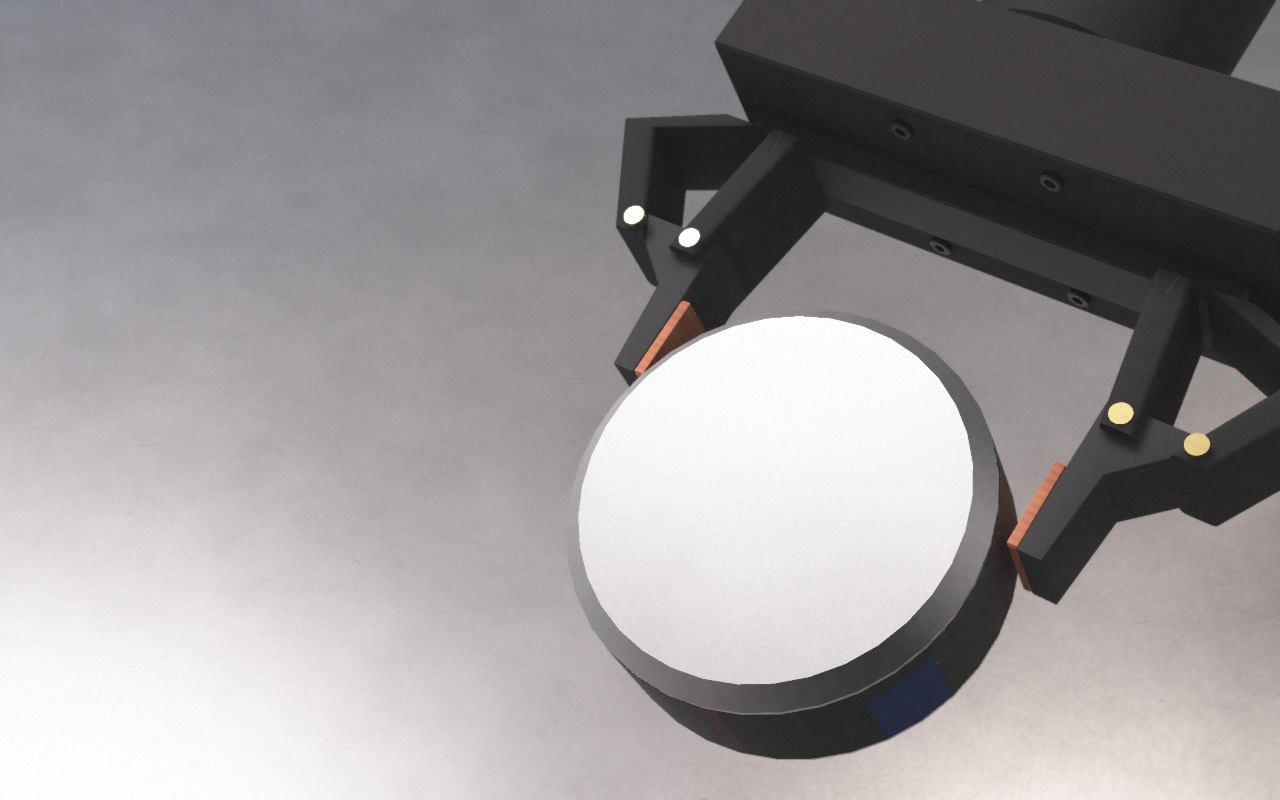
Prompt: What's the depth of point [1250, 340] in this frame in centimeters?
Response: 35.2 cm

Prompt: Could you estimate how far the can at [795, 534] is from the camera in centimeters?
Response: 35.0 cm

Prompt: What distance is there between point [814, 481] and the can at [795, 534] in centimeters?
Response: 1.1 cm

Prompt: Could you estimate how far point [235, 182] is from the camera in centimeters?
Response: 91.6 cm

